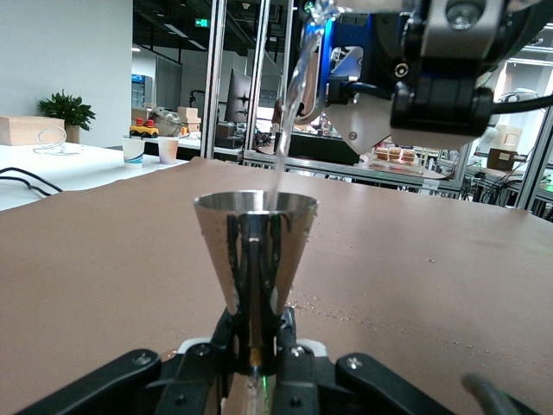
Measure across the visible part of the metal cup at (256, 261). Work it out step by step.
Actual span ≈ 7.2 cm
Edge pixels: (256, 190), (256, 371)
Span in the image = 371 − 190 = 181 px
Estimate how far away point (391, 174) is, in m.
1.804
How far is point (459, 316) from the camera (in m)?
0.384
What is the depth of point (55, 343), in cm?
25.9
